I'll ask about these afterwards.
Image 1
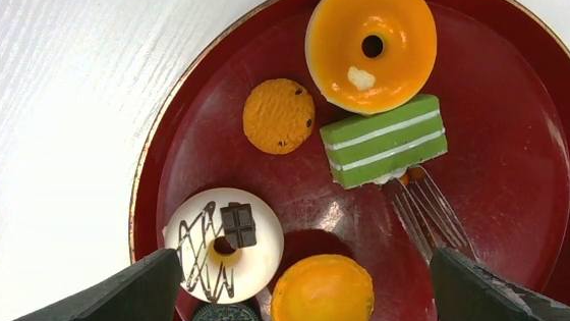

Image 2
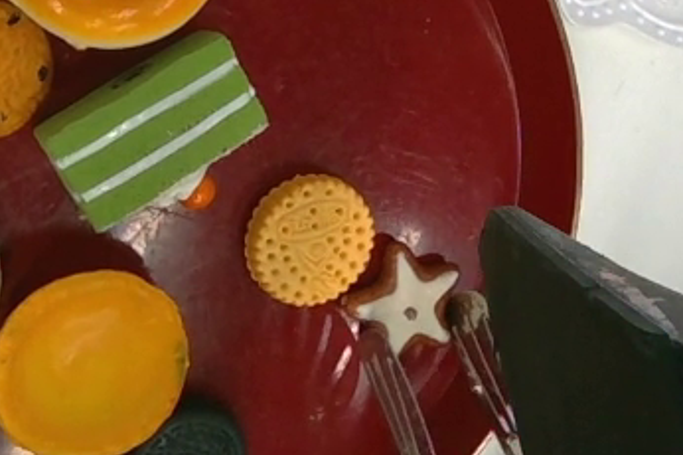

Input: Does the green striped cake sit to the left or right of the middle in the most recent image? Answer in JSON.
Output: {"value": "left"}
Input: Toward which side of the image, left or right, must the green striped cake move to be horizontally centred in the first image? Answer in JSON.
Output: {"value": "left"}
